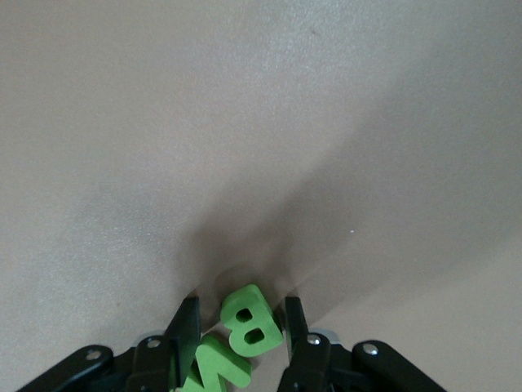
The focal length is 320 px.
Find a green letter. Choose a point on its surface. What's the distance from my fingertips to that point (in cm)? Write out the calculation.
Where the fingertips would meet: pixel (242, 312), depth ≈ 16.4 cm
Green letter: pixel (247, 314), depth ≈ 15.2 cm
Ahead = object depth − fingertip depth = 15.2 − 16.4 = -1.2 cm
Right of the fingertips ≈ 0.3 cm
Down from the fingertips ≈ -0.3 cm
Distance = √(ahead² + right² + down²) = √((-1.2)² + 0.3² + (-0.3)²) = 1.3 cm
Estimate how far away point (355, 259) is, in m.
0.152
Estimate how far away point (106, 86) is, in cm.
13.8
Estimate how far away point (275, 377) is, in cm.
16.4
